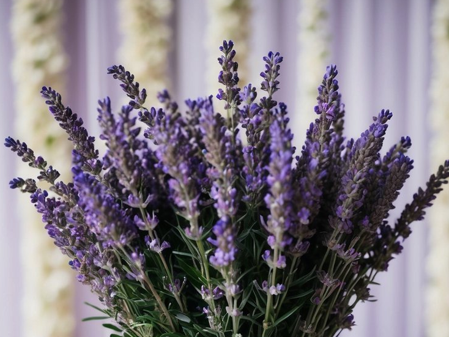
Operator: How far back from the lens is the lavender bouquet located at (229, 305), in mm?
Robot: 698 millimeters
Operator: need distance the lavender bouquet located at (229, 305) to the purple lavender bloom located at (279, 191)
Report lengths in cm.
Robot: 7.7 centimeters
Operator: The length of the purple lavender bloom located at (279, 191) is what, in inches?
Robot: 3.6 inches
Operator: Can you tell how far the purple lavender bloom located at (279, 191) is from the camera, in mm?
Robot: 665 millimeters
